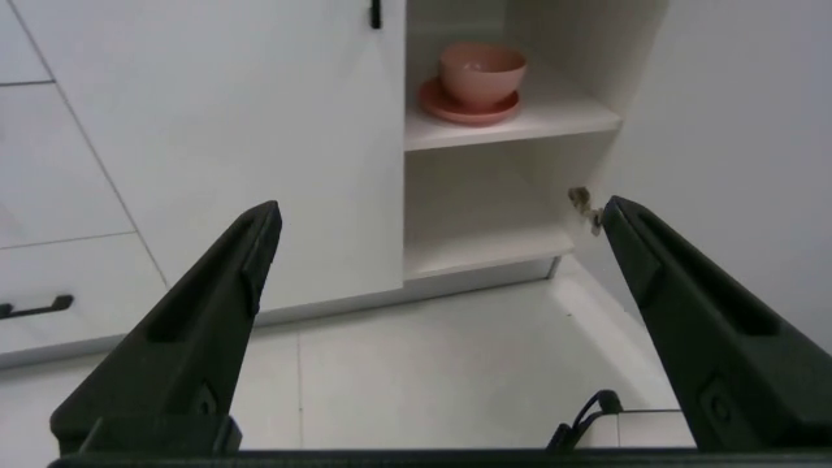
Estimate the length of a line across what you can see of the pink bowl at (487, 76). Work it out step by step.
True size ≈ 12.7 cm
Opposite edges: (440, 76), (523, 76)
Apparent size = 523 - 440 = 83 px
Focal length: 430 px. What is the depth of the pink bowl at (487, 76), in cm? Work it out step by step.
Depth = focal length * true size / apparent size = 430 * 12.7 / 83 = 65.8 cm
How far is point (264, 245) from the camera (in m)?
0.113
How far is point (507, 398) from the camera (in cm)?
74.9
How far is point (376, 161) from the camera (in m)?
0.593
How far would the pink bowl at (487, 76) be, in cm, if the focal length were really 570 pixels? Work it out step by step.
Depth = focal length * true size / apparent size = 570 * 12.7 / 83 = 87.2 cm
